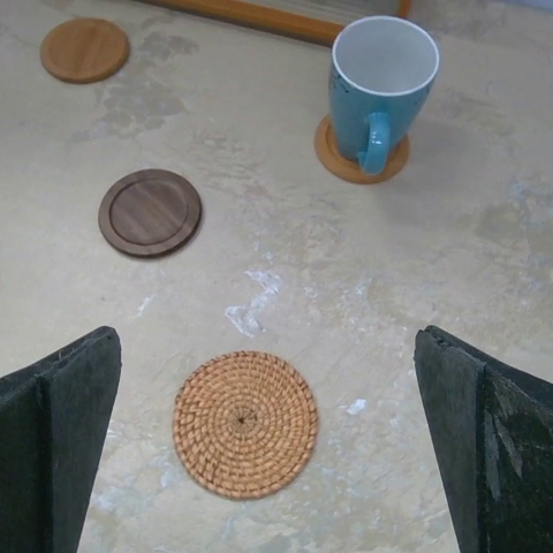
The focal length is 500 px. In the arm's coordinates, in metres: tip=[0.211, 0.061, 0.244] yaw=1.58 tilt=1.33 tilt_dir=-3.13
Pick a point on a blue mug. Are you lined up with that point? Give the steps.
Blue mug: at (384, 51)
Where the gripper would land if lowered vertically: (276, 441)
Error right in the picture ≈ 0.089 m
Error up in the picture ≈ 0.295 m
Picture right, in the arm's axes = (cos(yaw), sin(yaw)) = (cos(1.58), sin(1.58)) = (-0.009, 1.000)
Picture up, in the arm's axes = (-sin(yaw), cos(yaw)) = (-1.000, -0.009)
Move = error right × picture right + error up × picture up = 0.089 × (-0.009, 1.000) + 0.295 × (-1.000, -0.009) = (-0.296, 0.086) m
Target = tip + move = (0.211, 0.061) + (-0.296, 0.086) = (-0.085, 0.147) m
Length of the move = √((-0.296)² + 0.086²) = 0.308 m
Lined up (within 0.02 m)? 0.308 ≥ 0.02, so no
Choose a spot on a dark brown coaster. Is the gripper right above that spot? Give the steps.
Dark brown coaster: at (150, 213)
Where the gripper would land if lowered vertically: (276, 441)
Error right in the picture ≈ -0.110 m
Error up in the picture ≈ 0.191 m
Picture right, in the arm's axes = (cos(yaw), sin(yaw)) = (cos(1.58), sin(1.58)) = (-0.009, 1.000)
Picture up, in the arm's axes = (-sin(yaw), cos(yaw)) = (-1.000, -0.009)
Move = error right × picture right + error up × picture up = -0.110 × (-0.009, 1.000) + 0.191 × (-1.000, -0.009) = (-0.190, -0.112) m
Target = tip + move = (0.211, 0.061) + (-0.190, -0.112) = (0.021, -0.051) m
Length of the move = √((-0.190)² + (-0.112)²) = 0.221 m
Lined up (within 0.02 m)? 0.221 ≥ 0.02, so no
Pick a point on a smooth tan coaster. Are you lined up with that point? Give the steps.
Smooth tan coaster: at (343, 167)
Where the gripper would land if lowered vertically: (276, 441)
Error right in the picture ≈ 0.062 m
Error up in the picture ≈ 0.241 m
Picture right, in the arm's axes = (cos(yaw), sin(yaw)) = (cos(1.58), sin(1.58)) = (-0.009, 1.000)
Picture up, in the arm's axes = (-sin(yaw), cos(yaw)) = (-1.000, -0.009)
Move = error right × picture right + error up × picture up = 0.062 × (-0.009, 1.000) + 0.241 × (-1.000, -0.009) = (-0.242, 0.060) m
Target = tip + move = (0.211, 0.061) + (-0.242, 0.060) = (-0.031, 0.121) m
Length of the move = √((-0.242)² + 0.060²) = 0.249 m
Lined up (within 0.02 m)? 0.249 ≥ 0.02, so no
